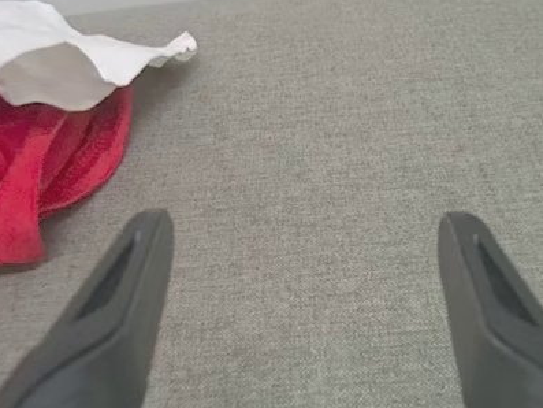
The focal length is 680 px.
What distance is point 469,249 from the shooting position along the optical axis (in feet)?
0.317

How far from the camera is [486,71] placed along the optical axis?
267mm

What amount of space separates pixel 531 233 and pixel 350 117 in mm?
82

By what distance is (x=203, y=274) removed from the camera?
20.6cm

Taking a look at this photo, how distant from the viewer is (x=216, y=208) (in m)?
0.225

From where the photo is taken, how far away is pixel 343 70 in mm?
281

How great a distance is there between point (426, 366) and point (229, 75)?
16.0cm

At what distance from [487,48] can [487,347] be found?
8.88 inches

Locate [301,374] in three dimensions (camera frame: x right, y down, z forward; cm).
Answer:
(0.8, 4.2, 17.8)

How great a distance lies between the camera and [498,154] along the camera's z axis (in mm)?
228

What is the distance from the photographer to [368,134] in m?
0.245

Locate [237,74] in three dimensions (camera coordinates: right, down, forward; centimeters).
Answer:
(-1.5, -5.6, 29.2)

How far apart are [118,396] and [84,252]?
137 millimetres

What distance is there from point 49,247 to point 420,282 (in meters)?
0.116

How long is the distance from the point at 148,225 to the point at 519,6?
268mm

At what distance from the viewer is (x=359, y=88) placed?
269 millimetres

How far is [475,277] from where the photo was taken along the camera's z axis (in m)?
0.092

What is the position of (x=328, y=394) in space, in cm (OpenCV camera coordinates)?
(1.4, 4.6, 17.3)
